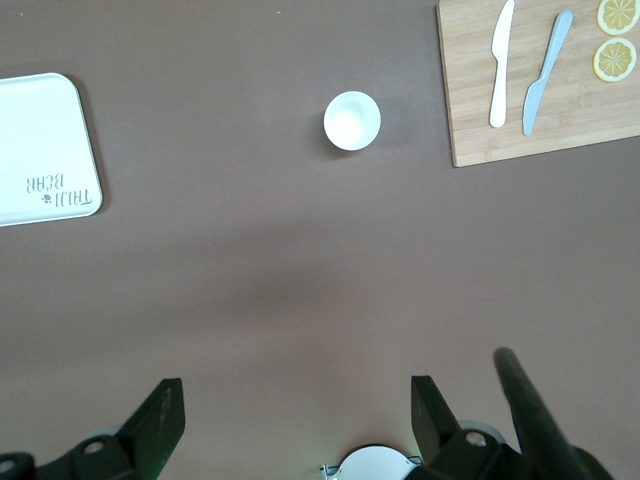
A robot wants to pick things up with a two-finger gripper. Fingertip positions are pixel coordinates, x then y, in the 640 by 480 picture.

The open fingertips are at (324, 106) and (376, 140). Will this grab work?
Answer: Yes

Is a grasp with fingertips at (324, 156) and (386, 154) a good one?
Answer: No

